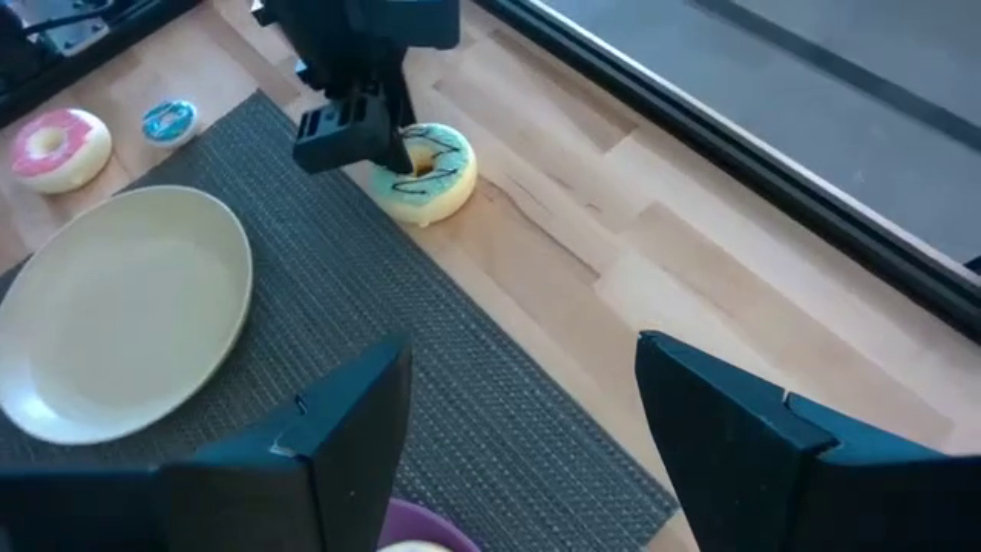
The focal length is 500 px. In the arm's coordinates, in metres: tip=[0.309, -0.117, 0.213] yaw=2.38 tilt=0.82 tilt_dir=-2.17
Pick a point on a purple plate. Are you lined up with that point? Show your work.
Purple plate: at (414, 523)
Where the gripper would land if lowered straight down: (567, 462)
Gap right in the image ≈ -0.089 m
Gap up in the image ≈ -0.034 m
Image right, in the arm's axes = (cos(yaw), sin(yaw)) = (cos(2.38), sin(2.38)) = (-0.724, 0.690)
Image up, in the arm's axes = (-sin(yaw), cos(yaw)) = (-0.690, -0.724)
Move = gap right × image right + gap up × image up = -0.089 × (-0.724, 0.690) + (-0.034) × (-0.690, -0.724) = (0.088, -0.037) m
Target = tip + move = (0.309, -0.117) + (0.088, -0.037) = (0.397, -0.154) m
Distance to move = √(0.088² + (-0.037)²) = 0.095 m
Lined up (within 0.02 m)? 0.095 ≥ 0.02, so no
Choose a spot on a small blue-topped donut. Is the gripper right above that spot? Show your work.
Small blue-topped donut: at (420, 197)
Where the gripper would land if lowered straight down: (567, 462)
Gap right in the image ≈ -0.092 m
Gap up in the image ≈ 0.179 m
Image right, in the arm's axes = (cos(yaw), sin(yaw)) = (cos(2.38), sin(2.38)) = (-0.724, 0.690)
Image up, in the arm's axes = (-sin(yaw), cos(yaw)) = (-0.690, -0.724)
Move = gap right × image right + gap up × image up = -0.092 × (-0.724, 0.690) + 0.179 × (-0.690, -0.724) = (-0.057, -0.193) m
Target = tip + move = (0.309, -0.117) + (-0.057, -0.193) = (0.252, -0.310) m
Distance to move = √((-0.057)² + (-0.193)²) = 0.201 m
Lined up (within 0.02 m)? 0.201 ≥ 0.02, so no
